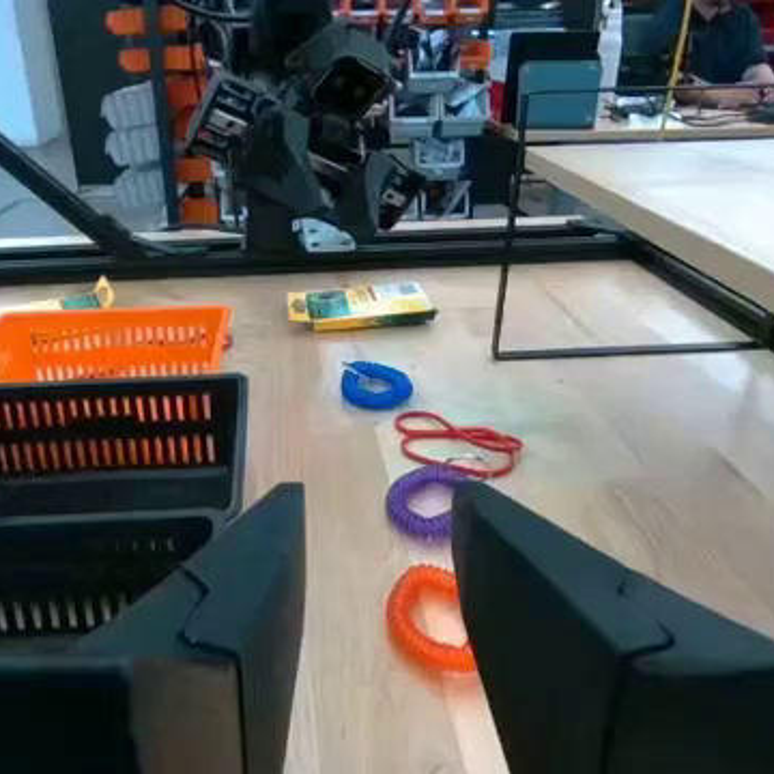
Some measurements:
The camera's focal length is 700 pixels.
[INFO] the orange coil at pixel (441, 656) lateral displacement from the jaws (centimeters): 4.0 right
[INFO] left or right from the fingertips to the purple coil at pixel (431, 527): right
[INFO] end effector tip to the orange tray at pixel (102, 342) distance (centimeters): 39.0
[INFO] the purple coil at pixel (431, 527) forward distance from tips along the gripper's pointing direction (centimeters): 19.1
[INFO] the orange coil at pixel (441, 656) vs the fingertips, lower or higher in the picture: lower
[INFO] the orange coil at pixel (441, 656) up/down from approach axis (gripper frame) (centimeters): 13.2 down
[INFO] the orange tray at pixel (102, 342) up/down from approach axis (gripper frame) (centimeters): 7.9 down
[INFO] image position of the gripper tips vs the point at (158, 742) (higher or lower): higher
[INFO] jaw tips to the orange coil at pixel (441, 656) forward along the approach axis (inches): 4.5
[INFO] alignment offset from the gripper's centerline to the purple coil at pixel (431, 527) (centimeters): 4.7 right, 12.2 down
